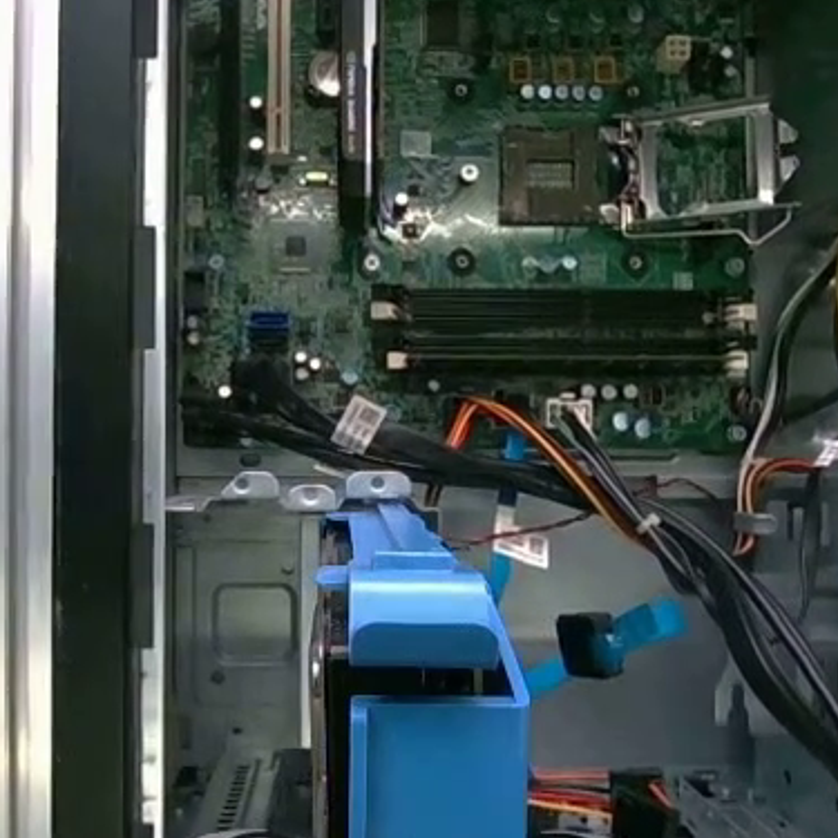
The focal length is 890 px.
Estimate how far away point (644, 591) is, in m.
0.395
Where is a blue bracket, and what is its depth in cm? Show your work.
Pixel: (436, 763)
Edge pixels: (350, 722), (528, 707)
Size in pixels = √((528 − 350)² + (722 − 707)²) = 179 px
Physical size ≈ 2.2 cm
Depth = focal length × physical size / size in pixels = 890 × 2.2 / 179 = 10.9 cm
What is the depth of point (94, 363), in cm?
22.1
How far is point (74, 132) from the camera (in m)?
0.222
